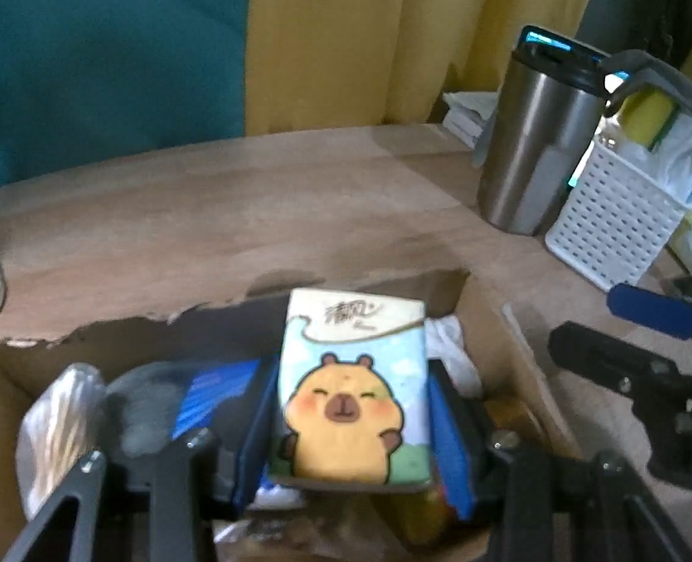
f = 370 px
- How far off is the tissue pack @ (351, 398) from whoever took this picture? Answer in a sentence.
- In this image, the depth of the tissue pack @ (351, 398) is roughly 9.9 cm.
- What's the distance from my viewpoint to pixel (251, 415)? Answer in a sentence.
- The distance from the camera to pixel (251, 415) is 8.6 cm.
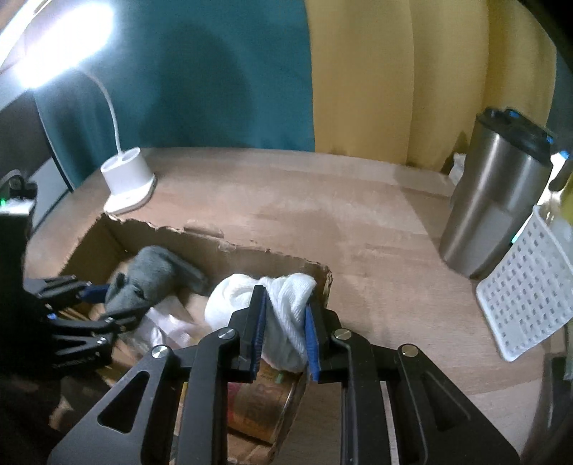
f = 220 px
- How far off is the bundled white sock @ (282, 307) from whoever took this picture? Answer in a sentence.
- In this image, the depth of the bundled white sock @ (282, 307) is roughly 10.5 cm.
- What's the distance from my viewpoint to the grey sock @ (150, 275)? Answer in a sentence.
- The distance from the camera to the grey sock @ (150, 275) is 16.7 cm.
